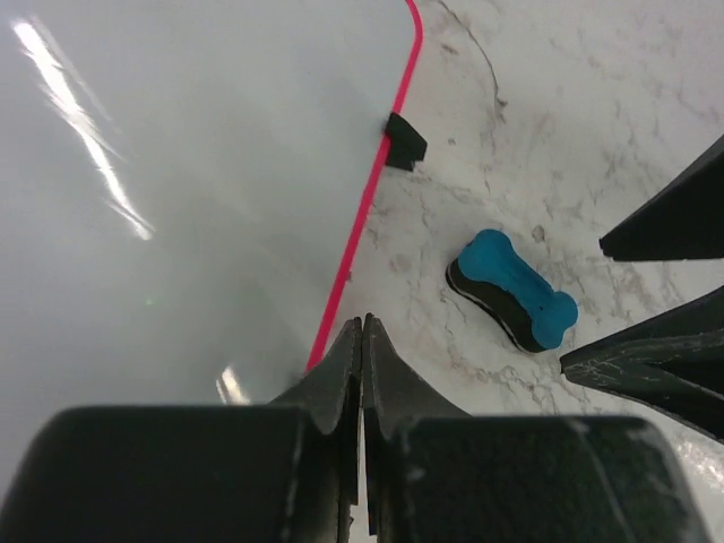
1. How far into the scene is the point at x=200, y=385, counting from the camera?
183mm.
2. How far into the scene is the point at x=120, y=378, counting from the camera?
171mm.
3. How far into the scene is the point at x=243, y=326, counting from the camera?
194mm.
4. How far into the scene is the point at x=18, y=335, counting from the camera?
158mm.
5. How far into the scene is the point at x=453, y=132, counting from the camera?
296mm.
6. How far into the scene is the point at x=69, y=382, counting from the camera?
162mm.
